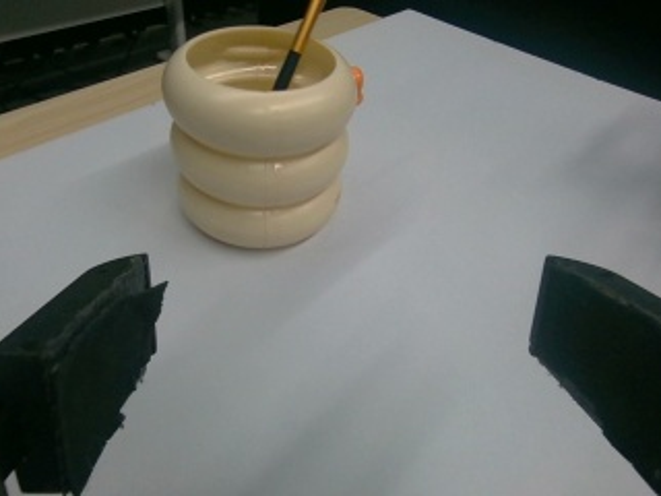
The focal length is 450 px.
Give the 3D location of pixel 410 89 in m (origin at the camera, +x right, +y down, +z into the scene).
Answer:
(0.077, -0.154, 0.442)

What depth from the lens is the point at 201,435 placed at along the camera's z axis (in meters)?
0.194

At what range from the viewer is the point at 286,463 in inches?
7.53

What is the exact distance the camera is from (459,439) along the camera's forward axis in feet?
0.690

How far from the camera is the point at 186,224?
0.917 ft

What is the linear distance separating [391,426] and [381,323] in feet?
0.187

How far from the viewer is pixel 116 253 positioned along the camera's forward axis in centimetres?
25.6

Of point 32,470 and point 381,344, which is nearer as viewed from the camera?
point 32,470

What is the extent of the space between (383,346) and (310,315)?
4.2 cm

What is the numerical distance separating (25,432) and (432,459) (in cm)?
18.2

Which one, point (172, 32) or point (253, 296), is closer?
point (253, 296)

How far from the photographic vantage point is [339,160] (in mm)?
252

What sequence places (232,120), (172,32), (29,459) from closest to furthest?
1. (29,459)
2. (232,120)
3. (172,32)

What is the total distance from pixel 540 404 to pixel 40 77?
2.026 meters

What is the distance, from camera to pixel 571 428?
0.222m

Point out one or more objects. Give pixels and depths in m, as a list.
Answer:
- holder (259,133): 0.210 m

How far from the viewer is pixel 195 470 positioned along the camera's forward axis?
18.4cm

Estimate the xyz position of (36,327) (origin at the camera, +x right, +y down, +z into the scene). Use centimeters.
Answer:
(-4.3, 1.2, 6.2)
